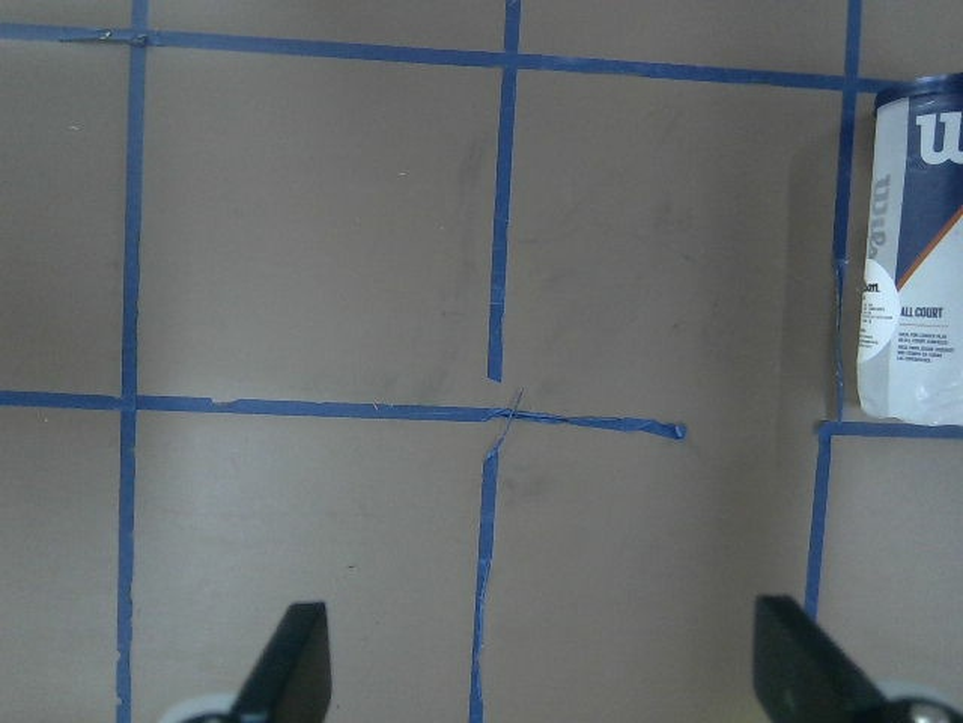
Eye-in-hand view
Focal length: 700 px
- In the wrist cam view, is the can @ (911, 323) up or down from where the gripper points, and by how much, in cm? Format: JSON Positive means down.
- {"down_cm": -5.1}
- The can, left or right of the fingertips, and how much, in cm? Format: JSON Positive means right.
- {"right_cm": 25.3}
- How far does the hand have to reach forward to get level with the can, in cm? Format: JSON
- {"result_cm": 28.4}
